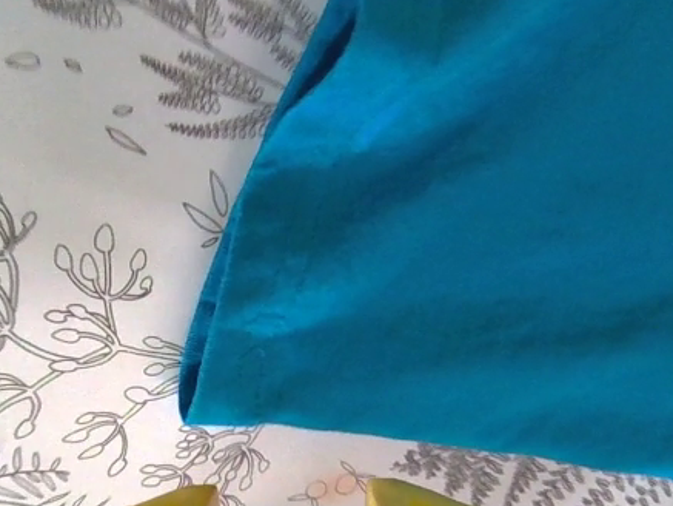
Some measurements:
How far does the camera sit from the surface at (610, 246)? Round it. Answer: It's roughly 7 in from the lens.
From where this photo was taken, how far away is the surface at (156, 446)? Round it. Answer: The surface at (156, 446) sits about 6 in away.
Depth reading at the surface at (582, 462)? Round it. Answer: About 8 in.
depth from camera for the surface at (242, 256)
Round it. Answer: I'd say 5 in.
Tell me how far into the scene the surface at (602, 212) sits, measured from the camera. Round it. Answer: Approximately 7 in.
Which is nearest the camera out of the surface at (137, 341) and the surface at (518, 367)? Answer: The surface at (137, 341) sits closer.
